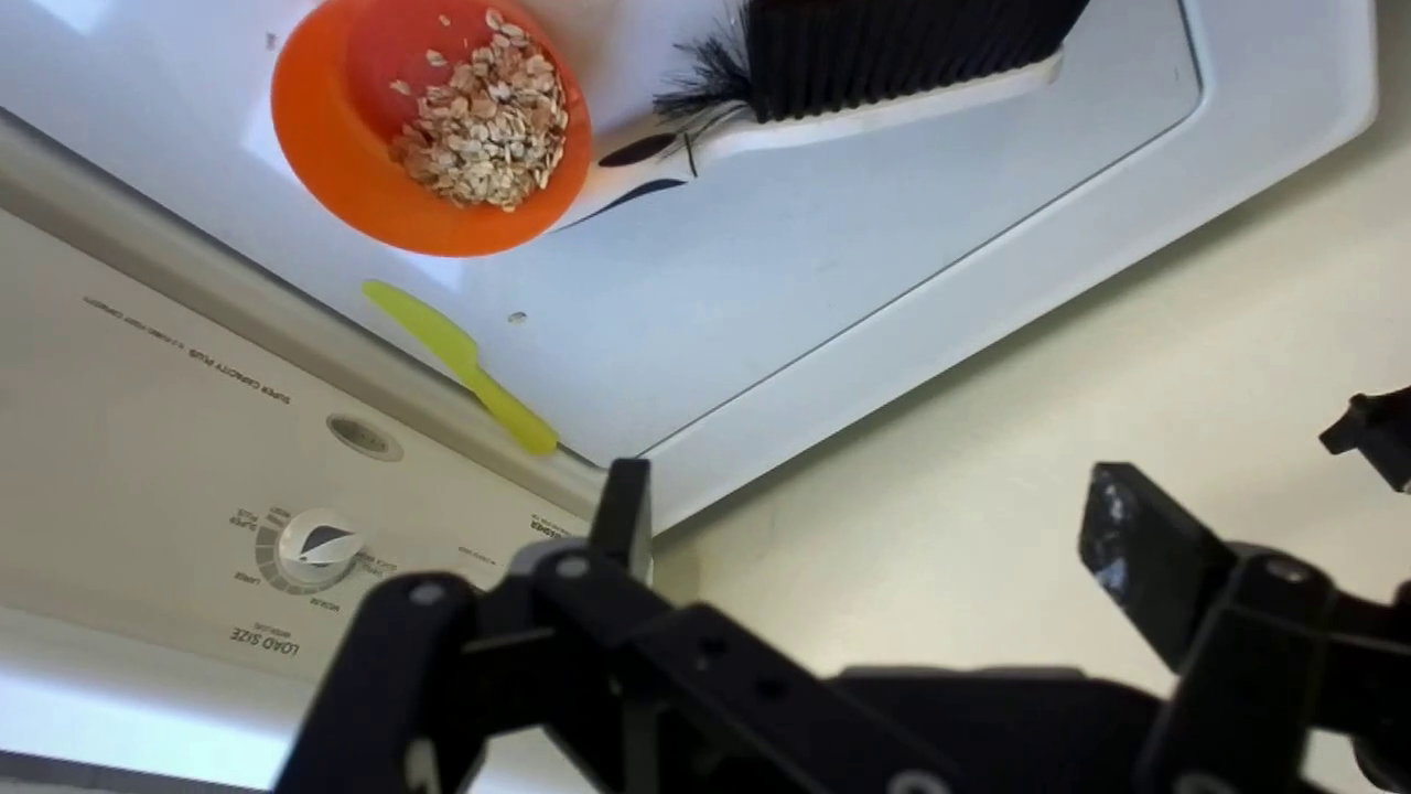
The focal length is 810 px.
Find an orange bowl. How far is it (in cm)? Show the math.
Pixel: (359, 42)
Edge pixels: (275, 128), (590, 128)
Apparent size = 590 - 275 = 315 px
Physical size ~ 12.1 cm
Distance = focal length * physical size / apparent size = 810 * 12.1 / 315 = 31.1 cm
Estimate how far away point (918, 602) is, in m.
0.576
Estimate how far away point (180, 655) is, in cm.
38.3
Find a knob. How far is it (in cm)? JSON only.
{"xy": [321, 542], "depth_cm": 42.1}
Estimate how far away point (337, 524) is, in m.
0.436
